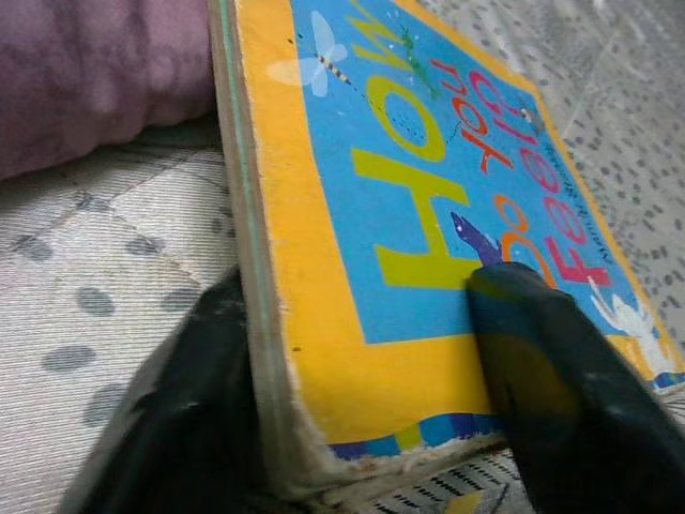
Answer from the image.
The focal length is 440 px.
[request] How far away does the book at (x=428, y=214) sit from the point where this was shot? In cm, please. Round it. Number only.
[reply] 11
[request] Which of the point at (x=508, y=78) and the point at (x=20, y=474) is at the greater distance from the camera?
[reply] point at (x=508, y=78)
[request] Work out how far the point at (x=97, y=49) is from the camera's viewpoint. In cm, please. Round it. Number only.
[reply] 8
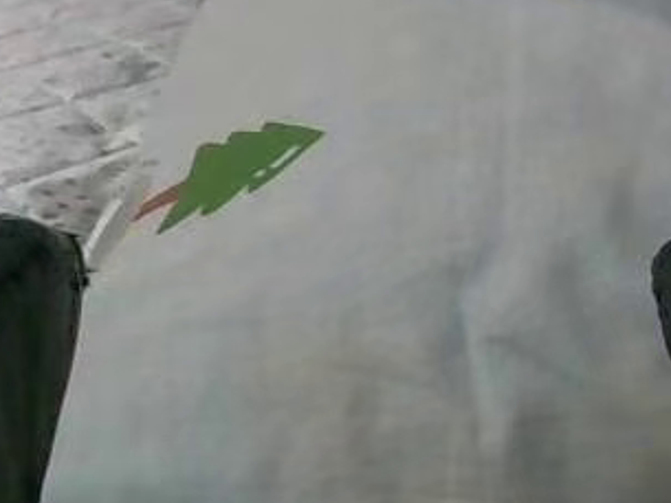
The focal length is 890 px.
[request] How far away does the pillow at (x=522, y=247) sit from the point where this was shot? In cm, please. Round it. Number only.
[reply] 18
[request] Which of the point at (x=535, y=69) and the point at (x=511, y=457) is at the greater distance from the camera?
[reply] point at (x=535, y=69)
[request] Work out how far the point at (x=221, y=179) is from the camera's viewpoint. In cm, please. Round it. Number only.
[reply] 24
